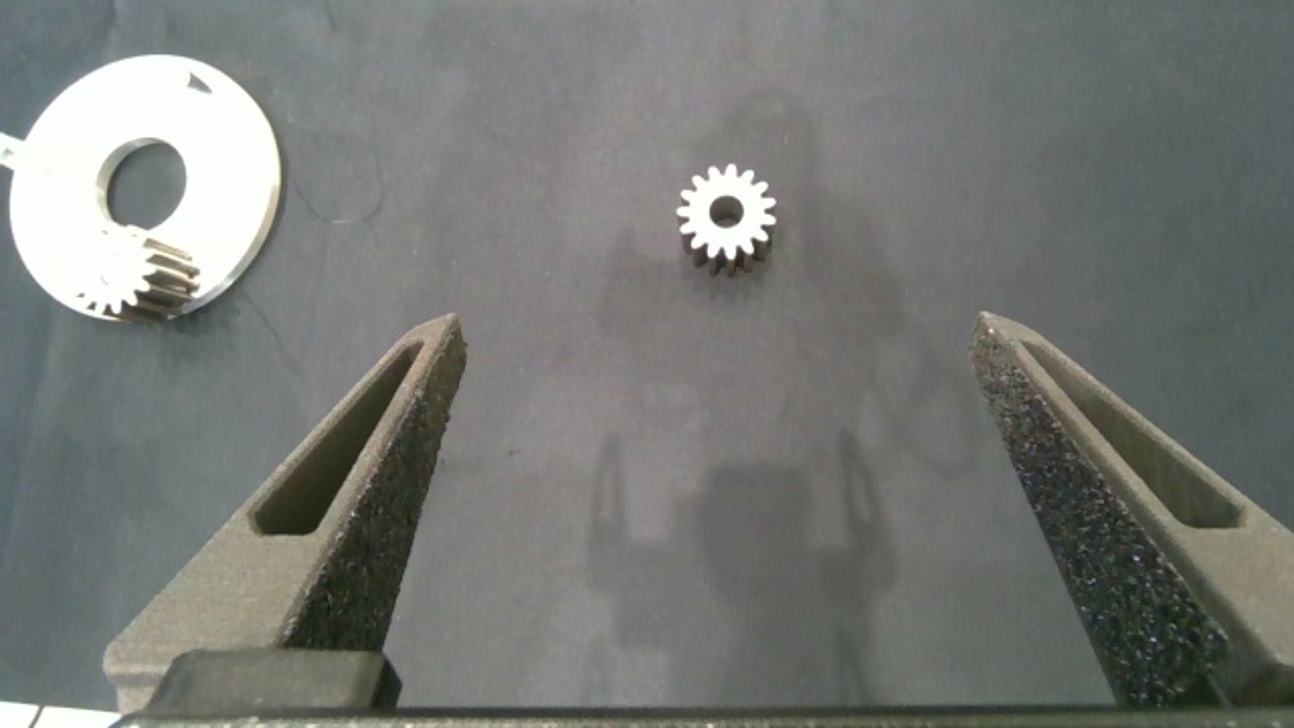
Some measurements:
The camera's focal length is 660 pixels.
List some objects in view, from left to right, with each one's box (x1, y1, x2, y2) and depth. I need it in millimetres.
silver metal ring: [0, 57, 281, 317], 323 mm
small metal gear: [77, 226, 198, 322], 293 mm
small metal gear: [677, 164, 776, 275], 291 mm

